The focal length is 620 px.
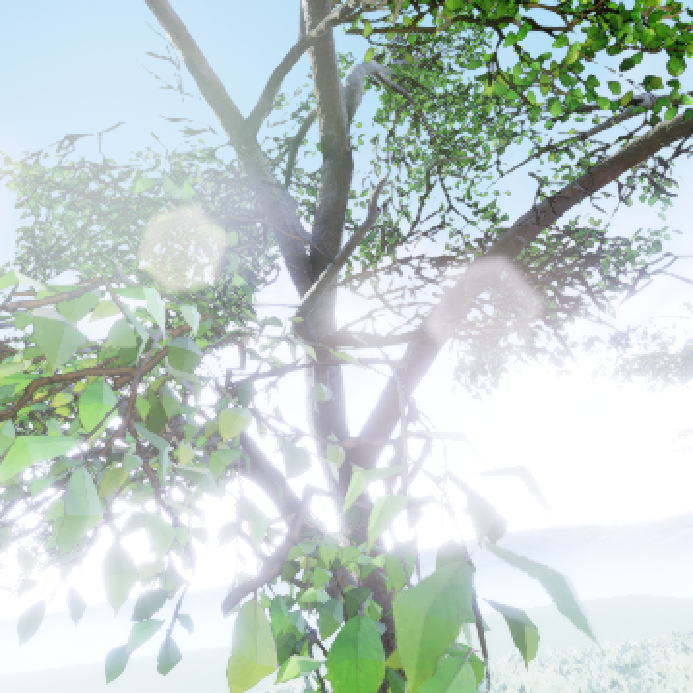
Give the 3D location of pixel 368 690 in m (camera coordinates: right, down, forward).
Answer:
(0.02, 0.44, 0.87)

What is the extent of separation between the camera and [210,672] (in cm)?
5234

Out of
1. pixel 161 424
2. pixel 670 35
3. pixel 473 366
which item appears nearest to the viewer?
pixel 161 424

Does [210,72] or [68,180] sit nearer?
[210,72]

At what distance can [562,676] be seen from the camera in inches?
1184

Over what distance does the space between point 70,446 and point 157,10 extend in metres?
6.46

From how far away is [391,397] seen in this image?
6.46m

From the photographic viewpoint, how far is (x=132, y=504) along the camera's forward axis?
3125 mm

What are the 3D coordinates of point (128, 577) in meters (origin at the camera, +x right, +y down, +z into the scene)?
(-0.45, 0.47, 1.31)

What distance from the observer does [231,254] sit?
3089mm

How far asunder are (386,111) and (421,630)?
15608mm

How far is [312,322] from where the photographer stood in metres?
7.18

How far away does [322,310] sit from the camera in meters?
7.18

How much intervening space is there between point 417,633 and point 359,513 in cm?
248

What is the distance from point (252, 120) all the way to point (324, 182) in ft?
3.61

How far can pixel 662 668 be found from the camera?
30381 mm

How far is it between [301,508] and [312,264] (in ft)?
20.1

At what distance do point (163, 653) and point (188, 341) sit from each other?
55.0 inches

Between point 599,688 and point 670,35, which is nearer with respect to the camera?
point 670,35

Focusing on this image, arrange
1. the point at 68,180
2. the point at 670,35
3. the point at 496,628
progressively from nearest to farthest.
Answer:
the point at 670,35 → the point at 68,180 → the point at 496,628

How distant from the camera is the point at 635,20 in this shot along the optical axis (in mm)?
4474

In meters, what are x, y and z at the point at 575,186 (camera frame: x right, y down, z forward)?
(1.92, -1.38, 5.25)

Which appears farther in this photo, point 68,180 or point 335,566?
point 68,180
